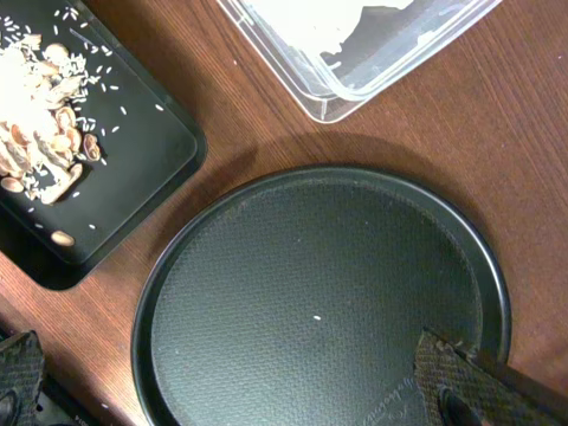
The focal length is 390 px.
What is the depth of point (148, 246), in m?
0.356
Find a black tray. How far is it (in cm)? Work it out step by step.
Location: (330, 260)
Edges: (142, 296), (507, 296)
Size in pixels = 507 - 142 = 365 px
Physical size: about 34.4 cm
Depth = focal length * physical size / size in pixels = 390 * 34.4 / 365 = 36.8 cm
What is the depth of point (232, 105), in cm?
33.3
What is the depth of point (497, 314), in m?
0.371
